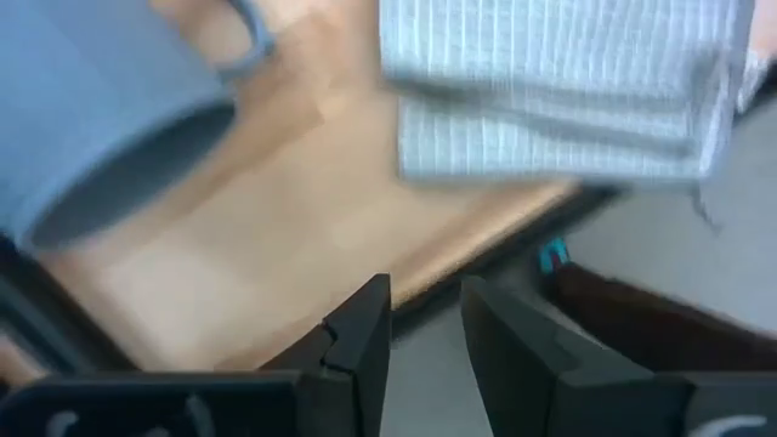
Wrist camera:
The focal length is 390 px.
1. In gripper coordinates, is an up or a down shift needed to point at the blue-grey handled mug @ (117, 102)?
Up.
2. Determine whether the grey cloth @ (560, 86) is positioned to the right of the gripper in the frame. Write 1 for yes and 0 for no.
1
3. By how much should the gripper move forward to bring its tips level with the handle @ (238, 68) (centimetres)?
Around 9.1 cm.
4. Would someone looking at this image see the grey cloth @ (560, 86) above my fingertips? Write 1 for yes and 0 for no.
1.
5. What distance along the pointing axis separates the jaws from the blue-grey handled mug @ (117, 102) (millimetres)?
Around 14 mm.
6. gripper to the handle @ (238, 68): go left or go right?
Left.
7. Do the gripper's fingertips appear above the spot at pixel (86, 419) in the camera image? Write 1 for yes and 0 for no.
1.
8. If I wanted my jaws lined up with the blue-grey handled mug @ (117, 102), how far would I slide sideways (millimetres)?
85 mm to the left.
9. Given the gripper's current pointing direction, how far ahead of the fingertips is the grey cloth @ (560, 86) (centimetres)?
Around 9.2 cm.
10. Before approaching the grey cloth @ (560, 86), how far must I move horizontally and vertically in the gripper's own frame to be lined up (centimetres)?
6.6 cm to the right and 5.3 cm up.
